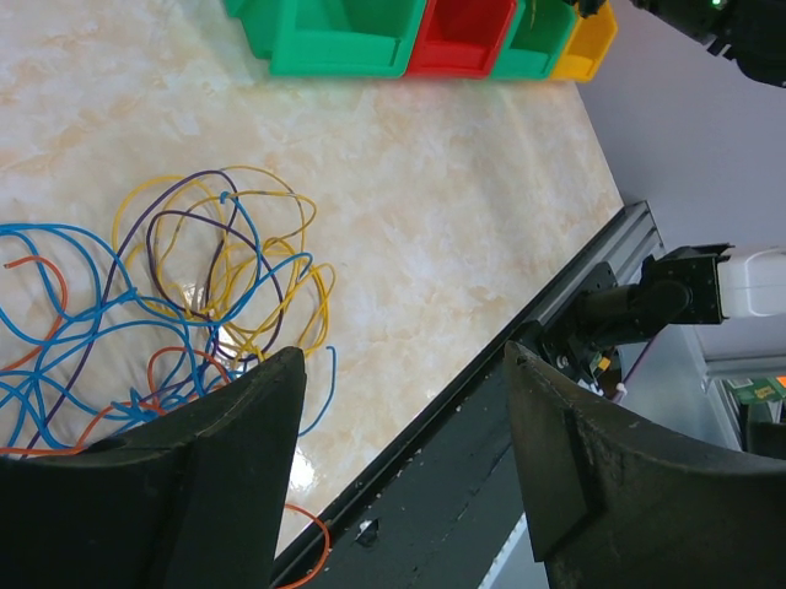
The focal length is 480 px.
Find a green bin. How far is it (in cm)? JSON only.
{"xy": [310, 37], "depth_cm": 29.9}
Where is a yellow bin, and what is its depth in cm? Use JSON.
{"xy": [587, 46], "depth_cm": 60.4}
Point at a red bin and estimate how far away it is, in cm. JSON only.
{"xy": [459, 21], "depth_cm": 45.0}
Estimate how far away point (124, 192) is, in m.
0.254
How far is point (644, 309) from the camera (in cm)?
45.2
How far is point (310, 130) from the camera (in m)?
0.343
